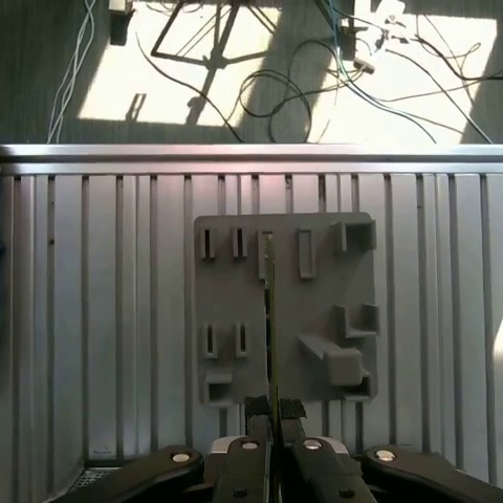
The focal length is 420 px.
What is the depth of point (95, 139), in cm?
132.3
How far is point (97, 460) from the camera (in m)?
0.46
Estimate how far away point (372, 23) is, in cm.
135.1
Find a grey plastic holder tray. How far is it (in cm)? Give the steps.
Pixel: (327, 329)
Edges: (195, 312), (376, 305)
Apparent span = √((376 - 195)² + (312 - 305)²) = 181 px
Actual span ≈ 20.1 cm
Distance = focal length × actual span / apparent span = 420 × 20.1 / 181 = 46.6 cm
